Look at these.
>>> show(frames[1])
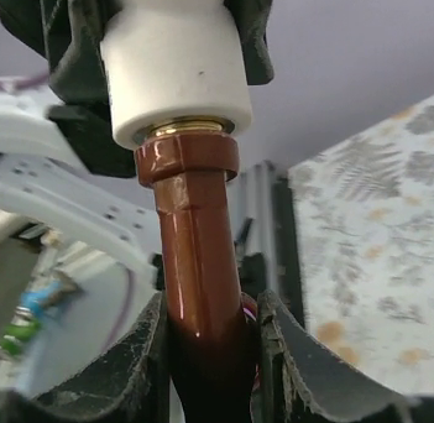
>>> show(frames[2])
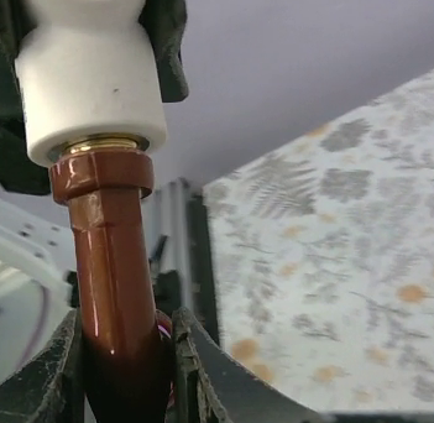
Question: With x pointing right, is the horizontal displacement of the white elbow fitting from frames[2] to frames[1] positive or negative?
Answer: Positive.

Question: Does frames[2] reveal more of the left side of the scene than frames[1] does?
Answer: No.

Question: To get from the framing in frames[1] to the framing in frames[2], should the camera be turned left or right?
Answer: Right.

